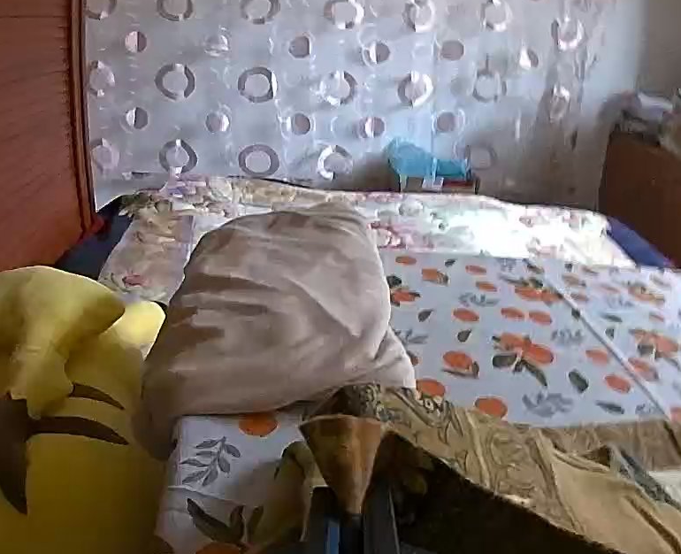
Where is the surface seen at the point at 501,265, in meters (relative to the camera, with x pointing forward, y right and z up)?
(0.512, 0.153, 0.014)

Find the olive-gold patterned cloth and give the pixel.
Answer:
[588,483]

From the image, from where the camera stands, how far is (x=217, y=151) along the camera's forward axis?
7.031 ft

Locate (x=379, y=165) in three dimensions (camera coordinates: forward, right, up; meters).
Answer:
(2.243, 0.159, 0.462)

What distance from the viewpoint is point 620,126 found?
2.251m

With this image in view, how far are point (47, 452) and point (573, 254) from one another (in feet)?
4.251

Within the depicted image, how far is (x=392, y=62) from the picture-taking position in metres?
2.081

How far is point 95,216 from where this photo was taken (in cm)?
129.3

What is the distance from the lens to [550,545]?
0.122 metres

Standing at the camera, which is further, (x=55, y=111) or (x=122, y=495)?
(x=55, y=111)

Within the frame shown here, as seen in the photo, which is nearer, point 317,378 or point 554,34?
point 317,378

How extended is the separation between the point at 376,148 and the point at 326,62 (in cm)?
41.0

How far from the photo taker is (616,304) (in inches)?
17.89

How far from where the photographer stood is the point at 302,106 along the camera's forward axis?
2115 mm

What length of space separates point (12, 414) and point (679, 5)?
287.8cm

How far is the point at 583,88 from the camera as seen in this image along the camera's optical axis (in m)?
2.175

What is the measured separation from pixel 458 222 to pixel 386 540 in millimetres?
1401

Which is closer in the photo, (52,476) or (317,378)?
(317,378)
